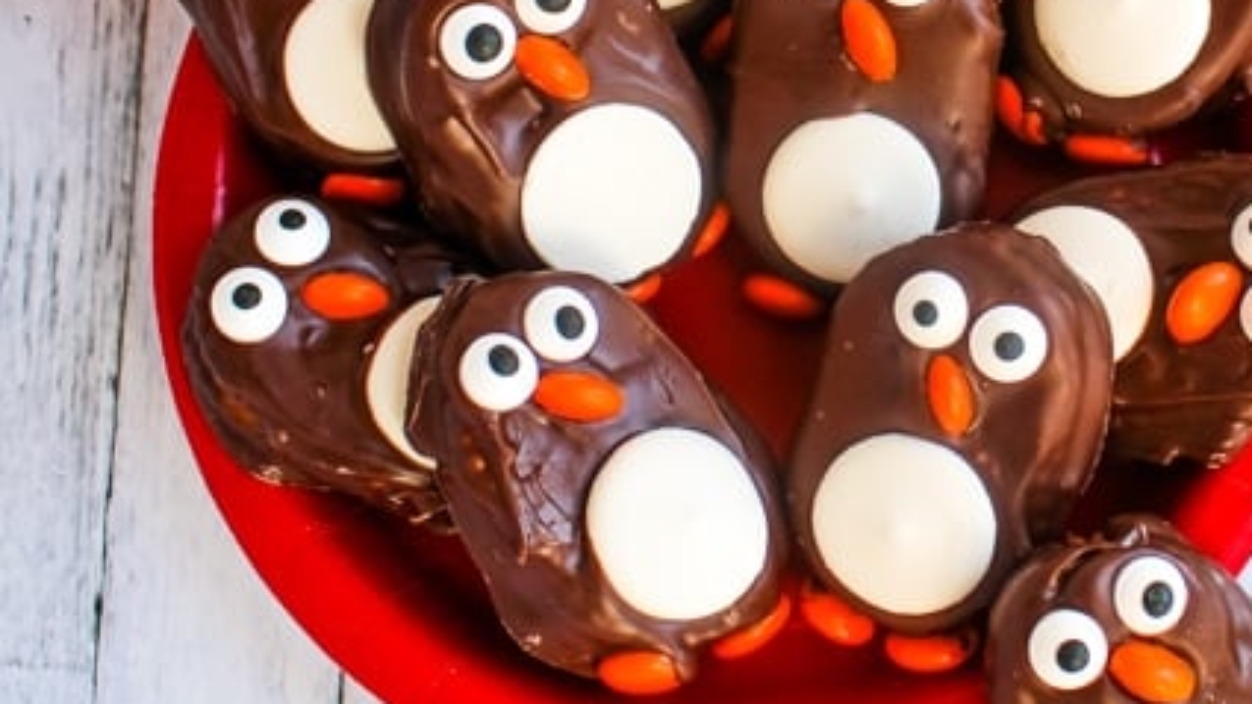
Q: With the gripper opened to 5.7 cm, will the penguin cookie near (x=941, y=434) fit between the fingers? (Y/N)
A: Y.
Q: Can you estimate how far the pair of candy eyes near (x=1088, y=640) is from the penguin cookie near (x=941, y=434)?
A: 3.4 cm.
Q: The pair of candy eyes near (x=1088, y=640) — how long is it?
A: 2.5 cm.
Q: So how long's the penguin cookie near (x=941, y=434)?
A: 6.0 cm.
